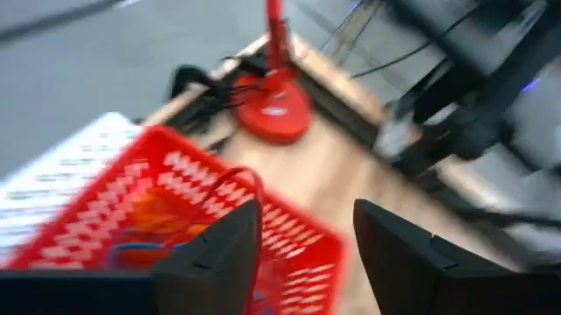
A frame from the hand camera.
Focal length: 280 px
1. Depth of point (466,181) from the viewer?
65.4cm
2. Determine whether point (282,69) is positioned at a distance of less than 80cm from the camera. Reply YES or NO.
YES
3. Given 30cm, is point (81,194) nearer the camera than that? Reply YES or NO.
YES
4. Estimate the distance between the camera and point (46,133).
112.2cm
5. Depth to point (284,211), please.
19.3cm
6. What's the camera's distance to point (79,176)?
19.6cm
